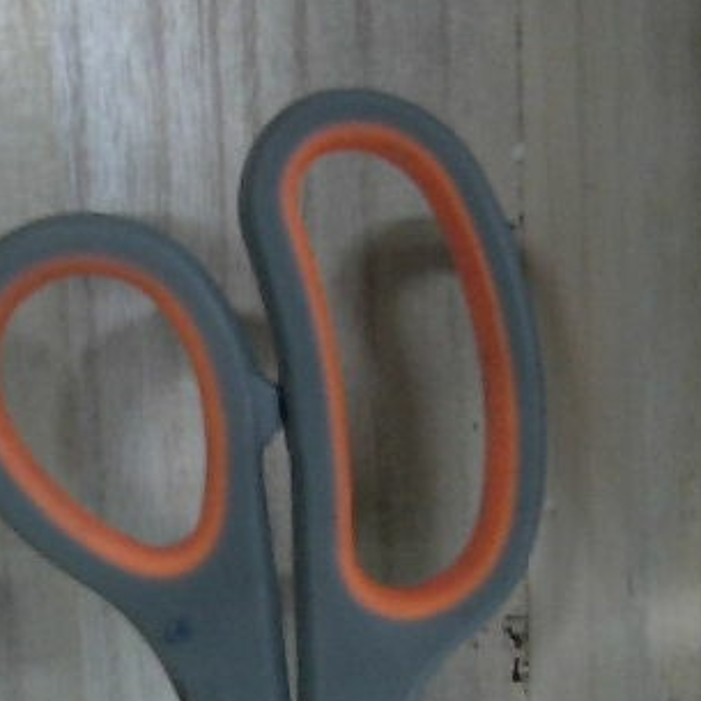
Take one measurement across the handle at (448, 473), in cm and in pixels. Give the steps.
Real size ≈ 3.4 cm
Opposite edges: (295, 491), (540, 463)
Size in pixels = sqrt((540 - 295)^2 + (491 - 463)^2) = 247 px
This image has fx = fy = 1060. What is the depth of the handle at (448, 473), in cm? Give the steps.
Depth = focal length * real size / size in pixels = 1060 * 3.4 / 247 = 14.6 cm
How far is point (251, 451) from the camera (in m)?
0.140
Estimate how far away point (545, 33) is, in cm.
16.5
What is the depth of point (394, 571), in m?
0.176
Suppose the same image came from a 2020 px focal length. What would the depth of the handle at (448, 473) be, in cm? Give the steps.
Depth = focal length * real size / size in pixels = 2020 * 3.4 / 247 = 27.8 cm
